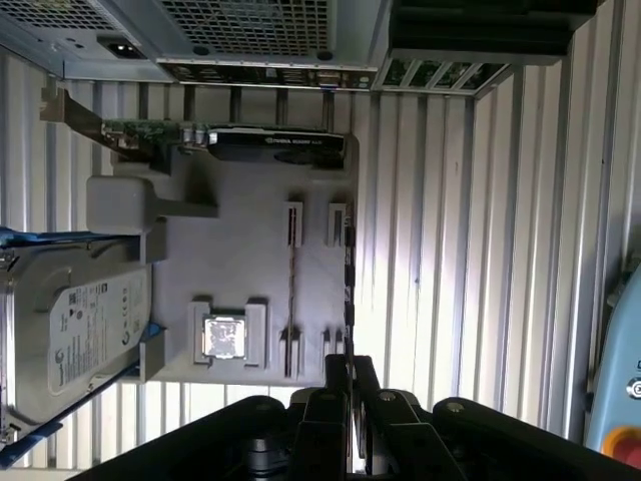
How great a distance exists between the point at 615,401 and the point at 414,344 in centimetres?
16.1

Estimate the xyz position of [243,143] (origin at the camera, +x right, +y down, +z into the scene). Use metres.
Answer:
(-0.050, -0.065, 0.255)

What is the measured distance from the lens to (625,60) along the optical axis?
0.328 meters

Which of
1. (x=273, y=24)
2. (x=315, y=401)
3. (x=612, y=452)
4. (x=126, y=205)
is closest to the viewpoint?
(x=315, y=401)

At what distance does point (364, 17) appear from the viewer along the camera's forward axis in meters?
0.210

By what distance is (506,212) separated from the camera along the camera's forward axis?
33.6cm

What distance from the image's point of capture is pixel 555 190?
1.101ft

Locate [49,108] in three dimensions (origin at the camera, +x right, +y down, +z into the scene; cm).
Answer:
(-14.6, -7.3, 21.0)

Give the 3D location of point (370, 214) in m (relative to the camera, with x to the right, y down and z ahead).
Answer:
(0.041, -0.025, 0.336)

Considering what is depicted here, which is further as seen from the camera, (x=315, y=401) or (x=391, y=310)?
(x=391, y=310)

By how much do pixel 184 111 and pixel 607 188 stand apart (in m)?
0.366

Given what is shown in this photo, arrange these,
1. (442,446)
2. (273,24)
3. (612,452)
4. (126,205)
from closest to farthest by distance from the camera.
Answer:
(442,446) < (126,205) < (273,24) < (612,452)

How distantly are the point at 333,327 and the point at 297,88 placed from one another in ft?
0.658

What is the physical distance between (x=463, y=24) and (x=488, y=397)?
300 millimetres

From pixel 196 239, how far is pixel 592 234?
0.339m

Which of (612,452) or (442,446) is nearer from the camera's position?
(442,446)

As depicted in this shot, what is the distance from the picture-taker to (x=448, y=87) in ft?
1.014

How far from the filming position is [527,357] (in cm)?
34.5

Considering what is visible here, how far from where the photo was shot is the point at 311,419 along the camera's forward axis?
0.337ft

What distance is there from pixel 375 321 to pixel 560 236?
6.91 inches

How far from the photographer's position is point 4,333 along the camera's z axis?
0.621 feet

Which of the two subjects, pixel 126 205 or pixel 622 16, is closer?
pixel 126 205

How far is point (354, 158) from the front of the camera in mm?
328
